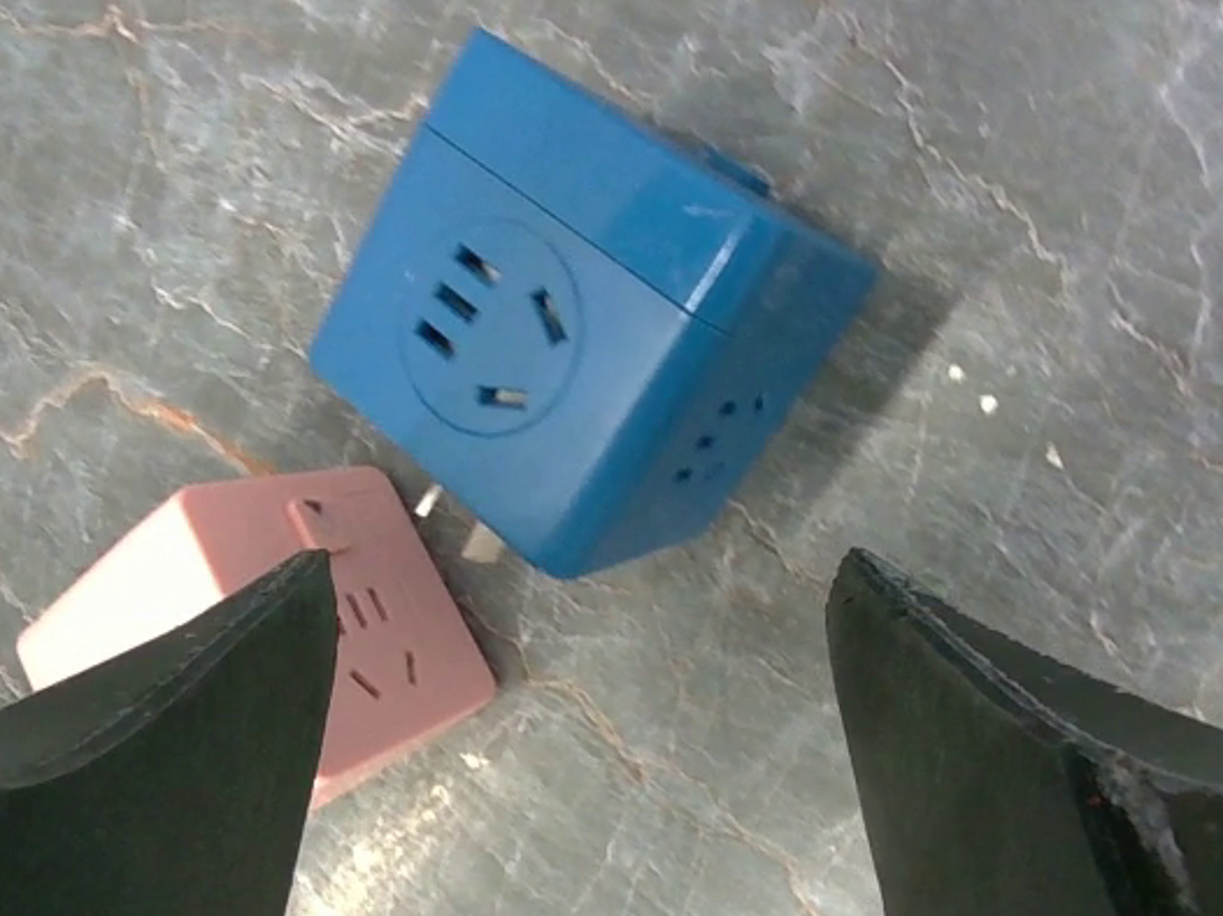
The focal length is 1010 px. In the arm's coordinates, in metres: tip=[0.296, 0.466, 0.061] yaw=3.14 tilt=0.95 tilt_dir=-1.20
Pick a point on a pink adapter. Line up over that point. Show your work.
Pink adapter: at (224, 533)
Where the gripper would land: (582, 569)
Error right in the picture ≈ -0.072 m
Error up in the picture ≈ 0.002 m
Picture right, in the arm's axes = (cos(yaw), sin(yaw)) = (cos(3.14), sin(3.14)) = (-1.000, 0.002)
Picture up, in the arm's axes = (-sin(yaw), cos(yaw)) = (-0.002, -1.000)
Move = error right · picture right + error up · picture up = -0.072 · (-1.000, 0.002) + 0.002 · (-0.002, -1.000) = (0.072, -0.002) m
Target = tip + move = (0.296, 0.466) + (0.072, -0.002) = (0.368, 0.464) m
Distance to move = √(0.072² + (-0.002)²) = 0.072 m
Lined up already (within 0.02 m)? 0.072 ≥ 0.02, so no
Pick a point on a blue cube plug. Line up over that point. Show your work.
Blue cube plug: at (587, 319)
Where the gripper would land: (582, 569)
Error right in the picture ≈ 0.006 m
Error up in the picture ≈ 0.035 m
Picture right, in the arm's axes = (cos(yaw), sin(yaw)) = (cos(3.14), sin(3.14)) = (-1.000, 0.002)
Picture up, in the arm's axes = (-sin(yaw), cos(yaw)) = (-0.002, -1.000)
Move = error right · picture right + error up · picture up = 0.006 · (-1.000, 0.002) + 0.035 · (-0.002, -1.000) = (-0.006, -0.035) m
Target = tip + move = (0.296, 0.466) + (-0.006, -0.035) = (0.290, 0.431) m
Distance to move = √((-0.006)² + (-0.035)²) = 0.036 m
Lined up already (within 0.02 m)? 0.036 ≥ 0.02, so no
